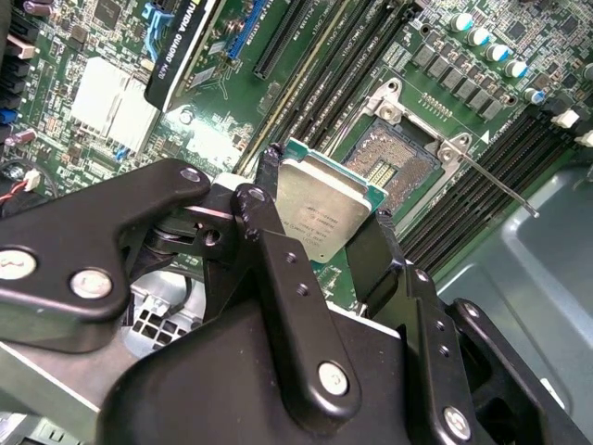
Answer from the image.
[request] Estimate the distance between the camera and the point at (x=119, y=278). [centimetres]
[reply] 6.5
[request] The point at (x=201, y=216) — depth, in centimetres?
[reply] 10.3
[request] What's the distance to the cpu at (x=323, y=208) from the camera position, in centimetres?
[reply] 14.8
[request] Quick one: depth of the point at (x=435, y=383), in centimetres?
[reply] 7.6
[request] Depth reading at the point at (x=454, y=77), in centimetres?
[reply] 20.1
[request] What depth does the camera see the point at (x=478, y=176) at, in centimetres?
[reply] 23.2
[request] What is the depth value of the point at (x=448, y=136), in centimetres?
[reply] 22.3
